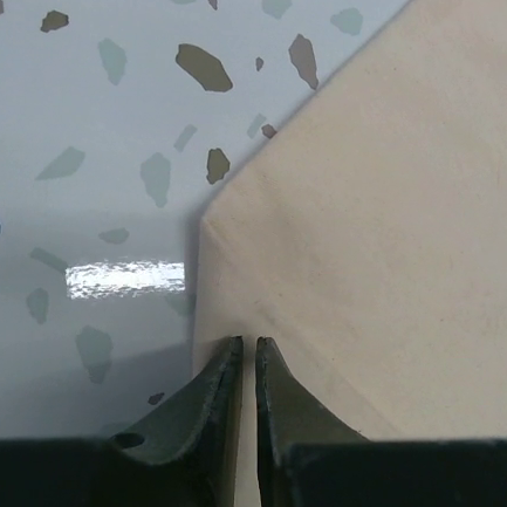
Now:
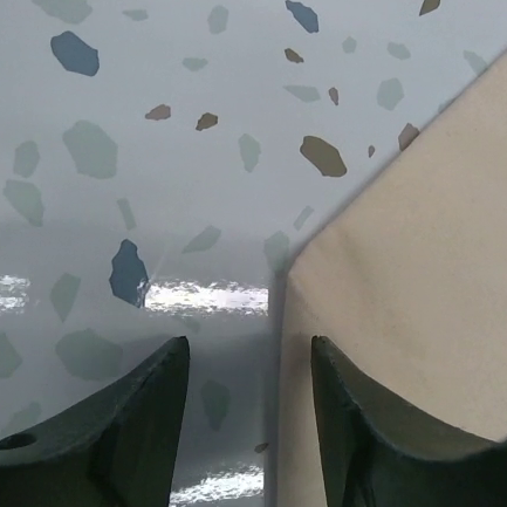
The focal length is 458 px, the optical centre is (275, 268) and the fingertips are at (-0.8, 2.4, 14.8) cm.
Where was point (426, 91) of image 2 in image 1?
[320, 1]
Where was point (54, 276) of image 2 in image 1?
out of view
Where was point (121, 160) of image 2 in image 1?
out of view
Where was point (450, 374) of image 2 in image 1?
[373, 318]
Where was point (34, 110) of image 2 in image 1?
out of view
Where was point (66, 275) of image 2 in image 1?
out of view
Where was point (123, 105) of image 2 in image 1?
out of view
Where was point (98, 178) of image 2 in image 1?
out of view
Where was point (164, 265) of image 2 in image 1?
[14, 195]
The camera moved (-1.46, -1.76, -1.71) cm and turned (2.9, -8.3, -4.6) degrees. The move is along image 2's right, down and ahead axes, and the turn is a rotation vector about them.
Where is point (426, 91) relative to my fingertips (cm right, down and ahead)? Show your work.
Match in image 1: (320, 1)
Lens distortion: small
Without the rotation = (320, 1) rotated by (-2.9, 8.3, 4.6) degrees = (407, 31)
Parallax in y = 31 - 91 = -60 px
Pixels from centre = 31 - 268 = -237 px
Depth = (focal length · move down - pixels from centre · move ahead) / parallax = (458 · (-1.76) - (-237) · (-1.71)) / (-60) = (-806.08 - 405.27) / (-60) = -1211.35 / (-60) = 20.2 cm
Right of the camera = (x - centre x) · depth / focal length = (426 - 275) · 20.2 / 458 = 6.7 cm
Down from the camera = (y - centre y) · depth / focal length = (91 - 268) · 20.2 / 458 = -7.8 cm
Offset = (right, down, depth) - fingertips = (6.7, -7.8, 20.2) - (-0.8, 2.4, 14.8) = (7.5, -10.2, 5.4) cm
Between the fingers? no
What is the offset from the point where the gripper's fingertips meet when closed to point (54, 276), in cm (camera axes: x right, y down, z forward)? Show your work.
Match in image 1: out of view, so can't triangulate
Depth ≈ 13.9 cm
Right of the camera = (x - centre x) · depth / focal length = (54 - 275) · 13.9 / 458 = -6.7 cm
Down from the camera = (y - centre y) · depth / focal length = (276 - 268) · 13.9 / 458 = 0.2 cm
Offset = (right, down, depth) - fingertips = (-6.7, 0.2, 13.9) - (-0.8, 2.4, 14.8) = (-5.9, -2.2, -0.9) cm
Between the fingers? no
